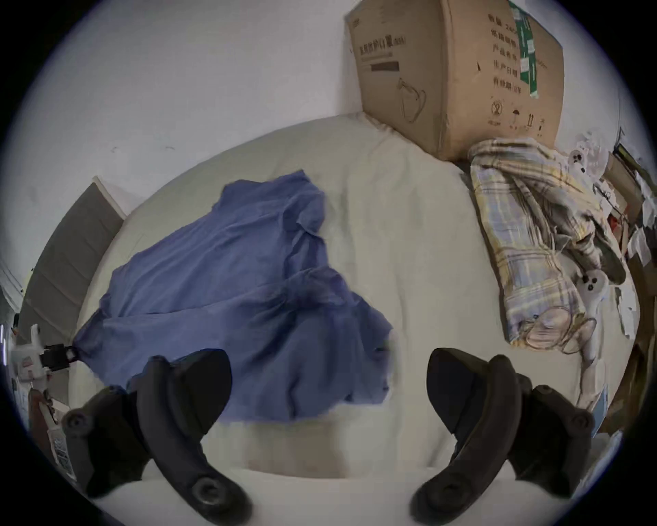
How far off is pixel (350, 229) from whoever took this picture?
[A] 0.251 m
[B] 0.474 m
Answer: A
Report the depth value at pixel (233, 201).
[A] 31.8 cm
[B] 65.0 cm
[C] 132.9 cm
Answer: A
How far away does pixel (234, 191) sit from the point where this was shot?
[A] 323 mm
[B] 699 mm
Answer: A
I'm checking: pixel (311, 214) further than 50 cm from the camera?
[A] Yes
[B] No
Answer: B
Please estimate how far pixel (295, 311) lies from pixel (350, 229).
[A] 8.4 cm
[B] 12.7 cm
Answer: B
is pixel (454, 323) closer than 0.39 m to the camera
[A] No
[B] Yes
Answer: B
